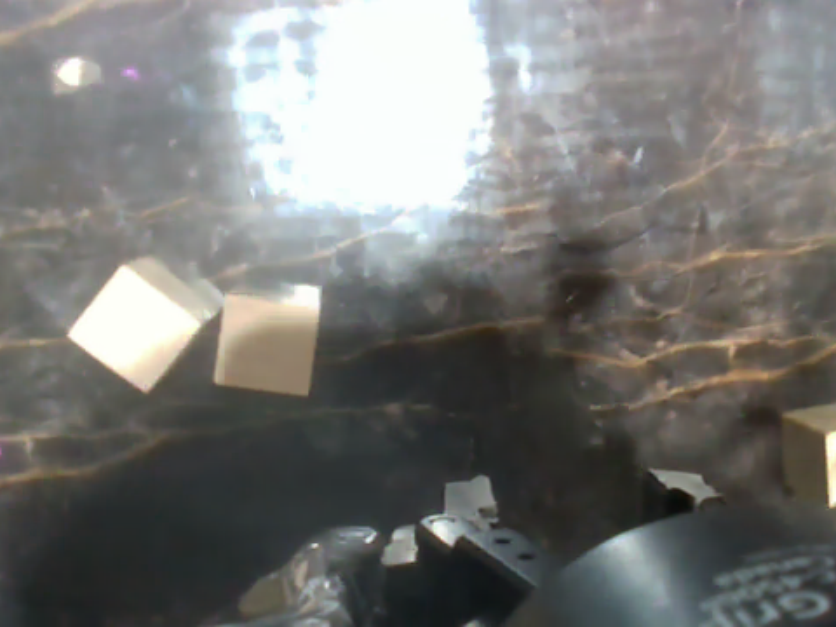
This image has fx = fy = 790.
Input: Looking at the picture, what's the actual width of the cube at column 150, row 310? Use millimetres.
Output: 30 mm
